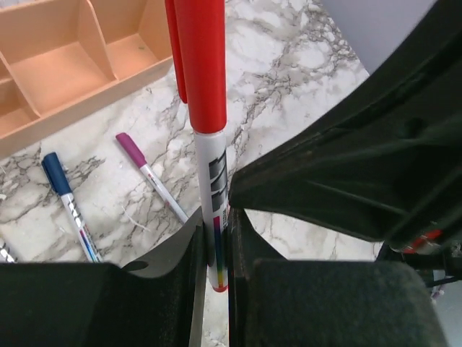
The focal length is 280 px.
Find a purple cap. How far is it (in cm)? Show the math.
Position in the image: (124, 139)
Edge pixels: (120, 133), (143, 164)
Span in the image = √((143 − 120)² + (164 − 133)²) = 39 px
Physical span ≈ 4.1 cm
Distance from the camera = focal length × physical span ÷ span in the image = 280 × 4.1 ÷ 39 = 29.4 cm
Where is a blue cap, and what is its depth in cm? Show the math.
Position in the image: (50, 163)
Edge pixels: (46, 154), (64, 194)
Span in the image = √((64 − 46)² + (194 − 154)²) = 44 px
Physical span ≈ 4.0 cm
Distance from the camera = focal length × physical span ÷ span in the image = 280 × 4.0 ÷ 44 = 25.5 cm
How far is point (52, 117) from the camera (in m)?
0.25
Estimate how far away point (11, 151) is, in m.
0.25
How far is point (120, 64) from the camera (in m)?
0.33
